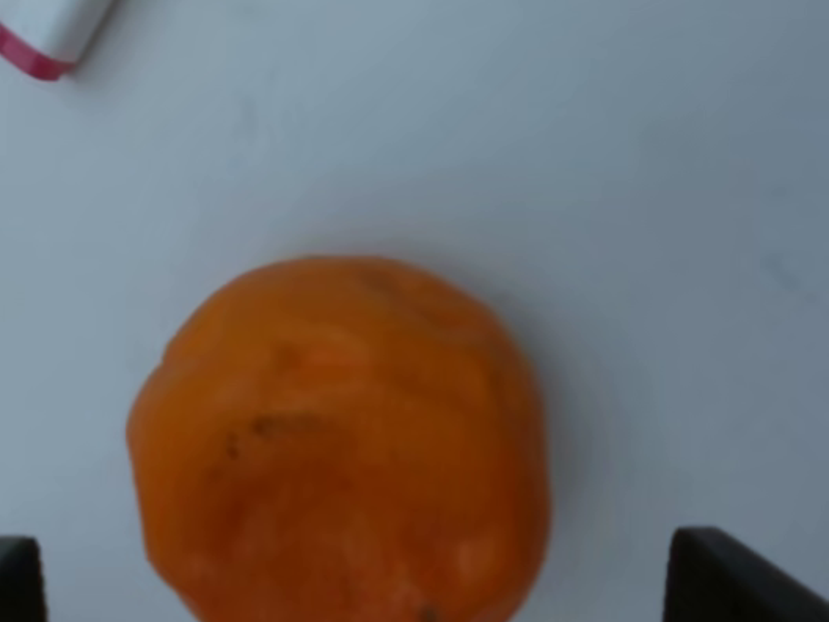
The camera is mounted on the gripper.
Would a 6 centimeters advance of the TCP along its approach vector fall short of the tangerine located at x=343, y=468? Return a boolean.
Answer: False
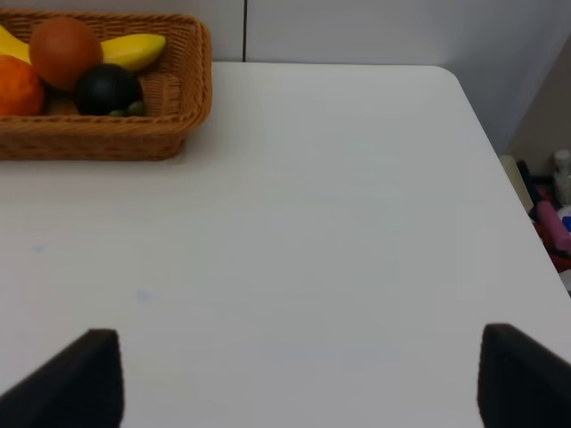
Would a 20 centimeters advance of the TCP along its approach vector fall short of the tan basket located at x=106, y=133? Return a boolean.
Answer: True
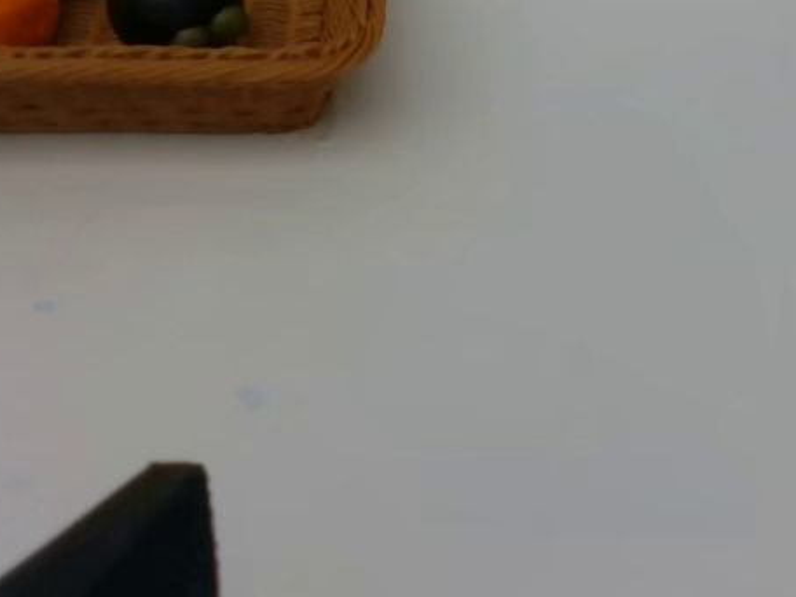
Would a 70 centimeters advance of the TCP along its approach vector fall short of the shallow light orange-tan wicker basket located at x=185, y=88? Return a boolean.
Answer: False
